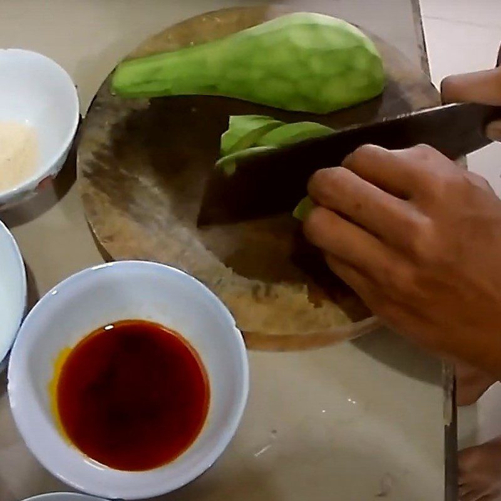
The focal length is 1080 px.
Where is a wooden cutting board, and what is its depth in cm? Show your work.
Location: (172, 179)
Opposite edges: (107, 81), (355, 334)
Apparent span = √((355 - 107)² + (334 - 81)²) = 354 px
Physical span ≈ 23.5 cm
Distance from the camera = focal length × physical span / apparent span = 1080 × 23.5 / 354 = 71.7 cm
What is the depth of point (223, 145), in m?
0.722
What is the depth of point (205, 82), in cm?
75.1
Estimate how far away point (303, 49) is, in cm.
73.9
